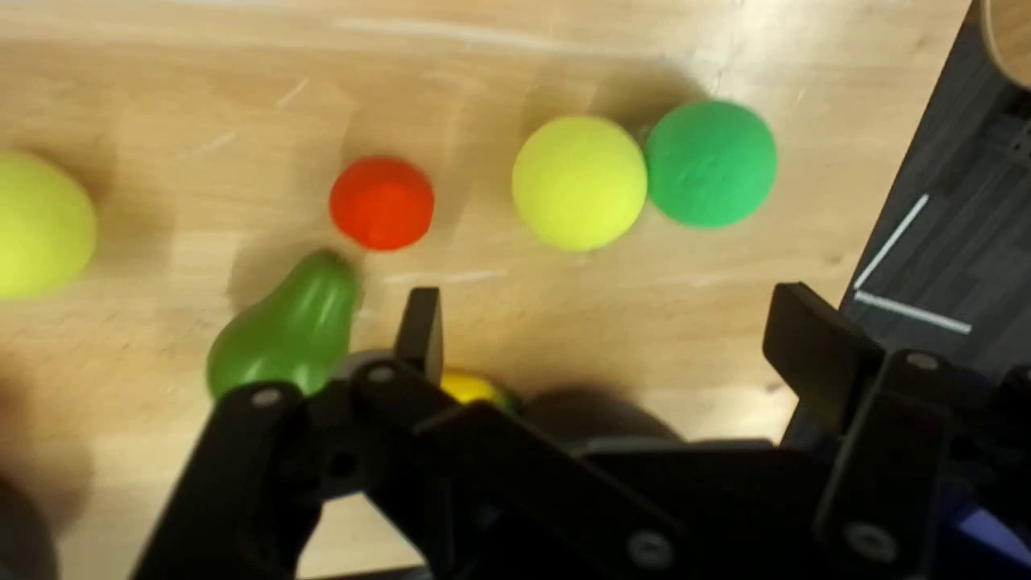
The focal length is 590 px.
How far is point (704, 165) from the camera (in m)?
0.258
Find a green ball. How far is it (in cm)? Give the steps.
Pixel: (712, 163)
Edge pixels: (647, 163), (777, 163)
Apparent span = 777 - 647 = 130 px
Physical span ≈ 5.7 cm
Depth = focal length * physical span / apparent span = 590 * 5.7 / 130 = 25.9 cm
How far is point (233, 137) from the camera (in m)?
0.264
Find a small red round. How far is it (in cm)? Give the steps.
Pixel: (382, 203)
Edge pixels: (329, 203), (434, 203)
Apparent span = 434 - 329 = 105 px
Physical span ≈ 4.7 cm
Depth = focal length * physical span / apparent span = 590 * 4.7 / 105 = 26.4 cm
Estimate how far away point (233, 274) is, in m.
0.294
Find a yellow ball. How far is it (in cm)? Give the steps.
Pixel: (580, 183)
Edge pixels: (511, 184), (647, 184)
Apparent span = 647 - 511 = 136 px
Physical span ≈ 6.1 cm
Depth = focal length * physical span / apparent span = 590 * 6.1 / 136 = 26.5 cm
